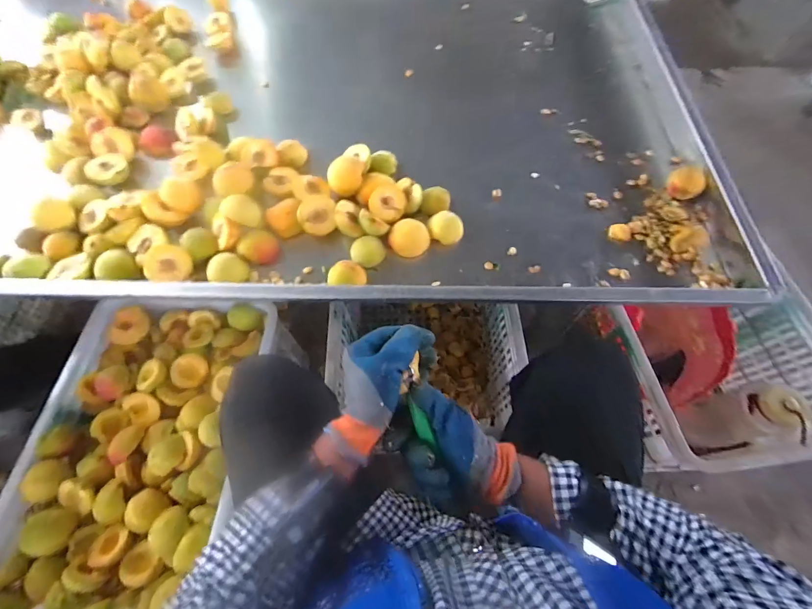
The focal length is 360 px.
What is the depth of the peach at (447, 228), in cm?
60.6
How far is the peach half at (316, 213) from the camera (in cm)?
60.7
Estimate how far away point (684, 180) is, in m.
0.61
